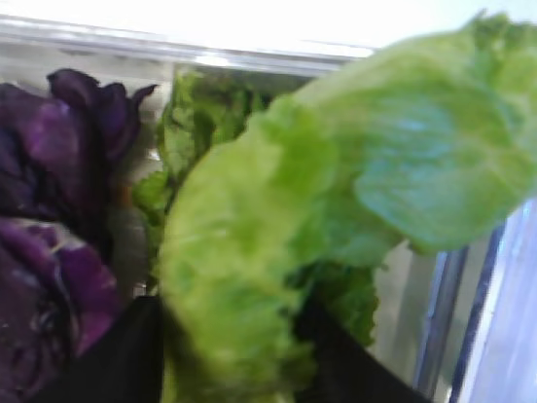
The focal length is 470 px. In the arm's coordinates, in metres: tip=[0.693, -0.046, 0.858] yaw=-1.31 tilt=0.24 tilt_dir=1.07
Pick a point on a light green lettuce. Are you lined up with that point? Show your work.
Light green lettuce: at (245, 296)
Spot straight below the gripper: (227, 334)
Error right in the image ≈ 0.008 m
Error up in the image ≈ 0.023 m
Image right, in the arm's axes = (cos(yaw), sin(yaw)) = (cos(-1.31), sin(-1.31)) = (0.258, -0.966)
Image up, in the arm's axes = (-sin(yaw), cos(yaw)) = (0.966, 0.258)
Move = error right × image right + error up × image up = 0.008 × (0.258, -0.966) + 0.023 × (0.966, 0.258) = (0.024, -0.002) m
Target = tip + move = (0.693, -0.046) + (0.024, -0.002) = (0.717, -0.048) m
Distance to move = √(0.024² + (-0.002)²) = 0.024 m
Lined up (within 0.02 m)? 0.024 ≥ 0.02, so no
